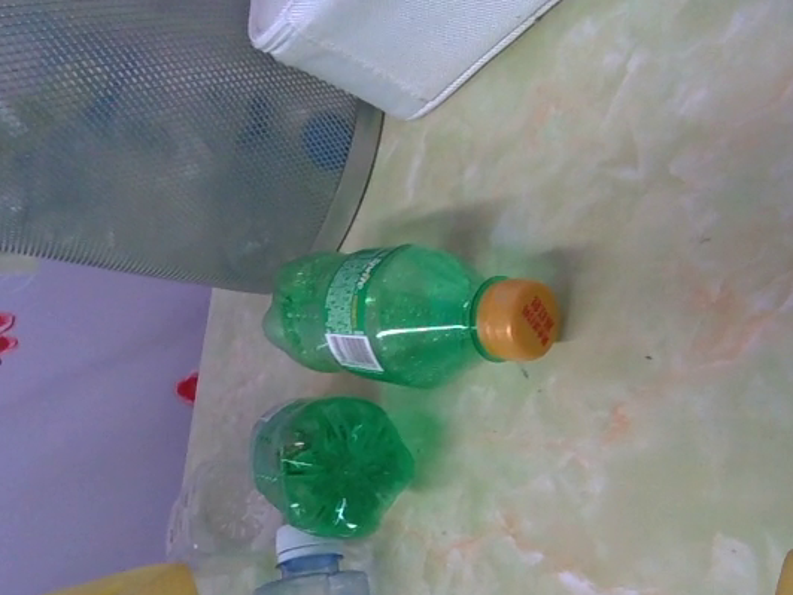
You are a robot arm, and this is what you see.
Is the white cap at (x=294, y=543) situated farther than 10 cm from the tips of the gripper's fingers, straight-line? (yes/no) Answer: Yes
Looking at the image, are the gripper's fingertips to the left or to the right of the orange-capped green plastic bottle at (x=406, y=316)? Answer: right
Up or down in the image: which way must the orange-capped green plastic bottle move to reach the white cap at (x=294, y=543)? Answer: down
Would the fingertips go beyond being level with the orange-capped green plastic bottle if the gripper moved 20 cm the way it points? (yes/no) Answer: Yes
